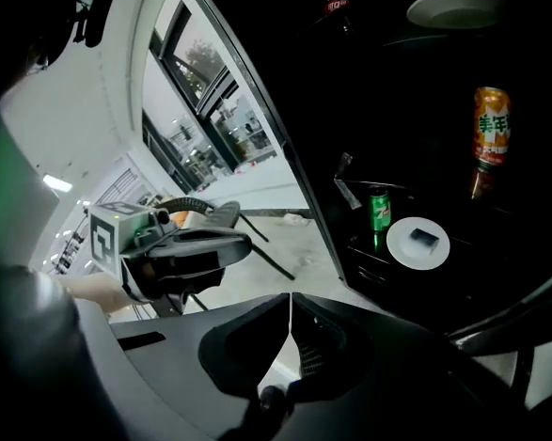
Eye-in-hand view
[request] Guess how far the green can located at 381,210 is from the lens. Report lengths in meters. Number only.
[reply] 0.265
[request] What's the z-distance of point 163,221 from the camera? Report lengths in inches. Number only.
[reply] 5.5
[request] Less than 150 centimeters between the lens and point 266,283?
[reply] Yes
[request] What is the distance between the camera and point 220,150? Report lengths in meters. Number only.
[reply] 1.330
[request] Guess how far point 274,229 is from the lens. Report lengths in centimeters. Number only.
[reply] 102.8
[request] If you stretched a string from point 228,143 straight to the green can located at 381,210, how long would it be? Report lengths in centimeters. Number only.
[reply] 149.1
